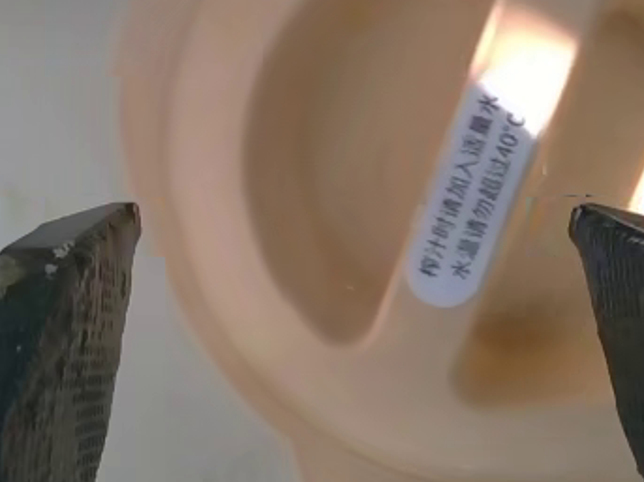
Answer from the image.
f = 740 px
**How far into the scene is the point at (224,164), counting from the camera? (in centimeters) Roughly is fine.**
13 centimeters

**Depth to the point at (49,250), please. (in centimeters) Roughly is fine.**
8 centimeters

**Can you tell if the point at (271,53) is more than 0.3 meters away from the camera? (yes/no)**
no

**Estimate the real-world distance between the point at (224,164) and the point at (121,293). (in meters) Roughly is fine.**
0.04 meters

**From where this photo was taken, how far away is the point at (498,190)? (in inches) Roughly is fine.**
5 inches

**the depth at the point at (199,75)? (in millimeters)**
126 millimeters

